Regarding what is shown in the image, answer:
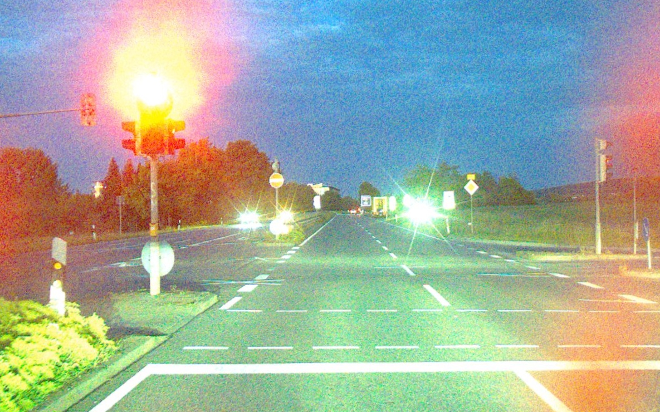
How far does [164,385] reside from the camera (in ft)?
26.0

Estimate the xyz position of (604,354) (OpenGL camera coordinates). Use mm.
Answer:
(2885, -1489, -9375)

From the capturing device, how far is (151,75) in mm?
14725

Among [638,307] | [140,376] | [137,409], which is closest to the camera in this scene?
[137,409]

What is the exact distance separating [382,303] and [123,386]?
743cm

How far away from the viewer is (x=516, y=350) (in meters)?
9.77

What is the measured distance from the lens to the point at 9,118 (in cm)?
3940

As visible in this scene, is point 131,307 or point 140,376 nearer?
point 140,376

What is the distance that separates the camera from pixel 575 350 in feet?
32.2

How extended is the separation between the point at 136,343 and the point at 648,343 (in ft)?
18.9

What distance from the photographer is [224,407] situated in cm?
704

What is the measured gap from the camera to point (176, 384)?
7.89 m

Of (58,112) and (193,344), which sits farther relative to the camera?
(58,112)

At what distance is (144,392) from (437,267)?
57.1ft

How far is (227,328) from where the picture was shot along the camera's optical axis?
1168 centimetres

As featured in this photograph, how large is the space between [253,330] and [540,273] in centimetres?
1203

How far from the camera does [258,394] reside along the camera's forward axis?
7.39 meters

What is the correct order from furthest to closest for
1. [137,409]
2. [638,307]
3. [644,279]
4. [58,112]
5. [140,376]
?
[58,112] → [644,279] → [638,307] → [140,376] → [137,409]

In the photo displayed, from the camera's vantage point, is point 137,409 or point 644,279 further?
point 644,279

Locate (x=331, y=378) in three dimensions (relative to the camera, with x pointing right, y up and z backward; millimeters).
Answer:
(13, -1502, -8228)

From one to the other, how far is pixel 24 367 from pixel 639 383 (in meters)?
5.14

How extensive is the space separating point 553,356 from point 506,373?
4.01ft

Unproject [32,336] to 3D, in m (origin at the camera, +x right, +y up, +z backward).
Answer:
(-2.47, -1.03, -7.54)
